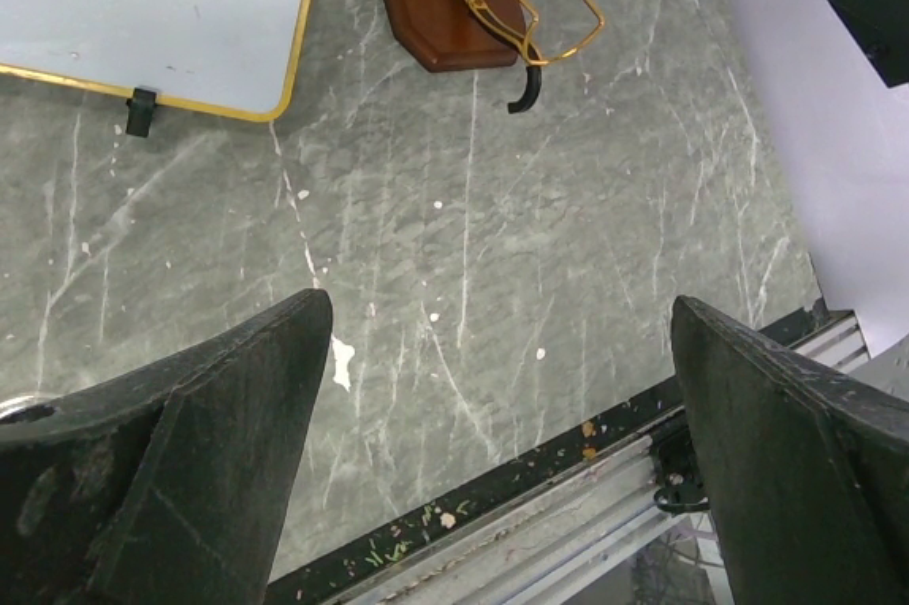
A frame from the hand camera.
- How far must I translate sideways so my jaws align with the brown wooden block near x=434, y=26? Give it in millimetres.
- left 68 millimetres
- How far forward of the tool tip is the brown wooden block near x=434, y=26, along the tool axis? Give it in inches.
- 15.8 inches
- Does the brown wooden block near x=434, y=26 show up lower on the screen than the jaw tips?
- no
